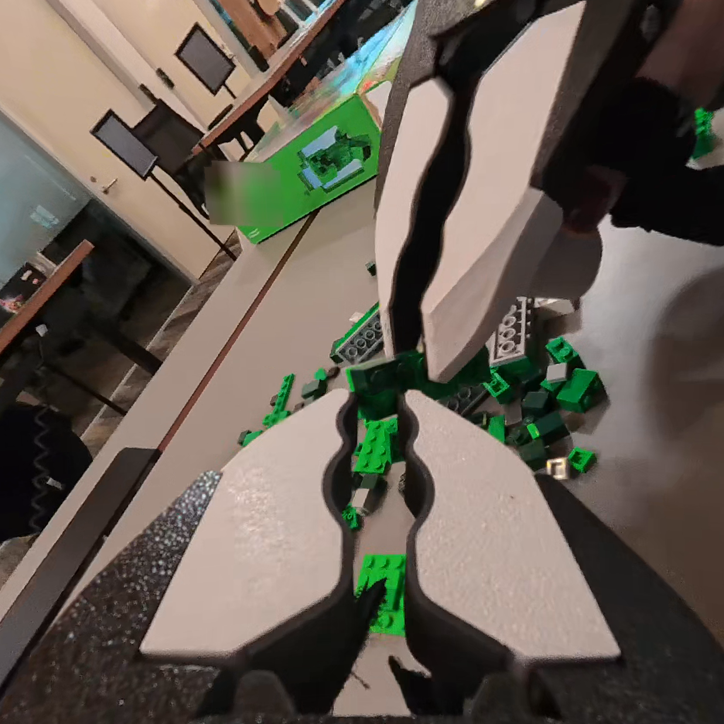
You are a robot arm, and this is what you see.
Which of these two is further from the camera: the spot at (316, 420), the spot at (81, 447)?

the spot at (81, 447)

Which is at less depth: the spot at (252, 13) or the spot at (604, 309)?

the spot at (604, 309)

Okay, how far behind the spot at (53, 207) does the spot at (270, 108) sit? A rough figure will do.

1.5 m

Straight-line distance, the spot at (252, 13) to the spot at (512, 47)? A rough figure will do.

3.9 m

